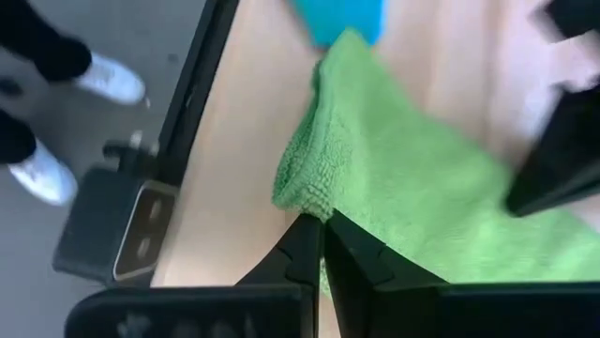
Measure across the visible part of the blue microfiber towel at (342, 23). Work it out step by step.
True span: about 5.3 cm
Endpoints: (306, 23), (382, 23)
Span in pixels = 382 - 306 = 76 px
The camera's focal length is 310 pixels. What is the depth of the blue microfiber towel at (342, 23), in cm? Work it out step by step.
Depth = focal length * true span / span in pixels = 310 * 5.3 / 76 = 21.6 cm
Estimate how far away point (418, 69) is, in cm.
21.1
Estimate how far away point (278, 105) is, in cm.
19.6
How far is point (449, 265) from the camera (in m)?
0.189
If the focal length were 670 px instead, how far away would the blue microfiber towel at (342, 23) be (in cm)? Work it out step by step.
Depth = focal length * true span / span in pixels = 670 * 5.3 / 76 = 46.7 cm
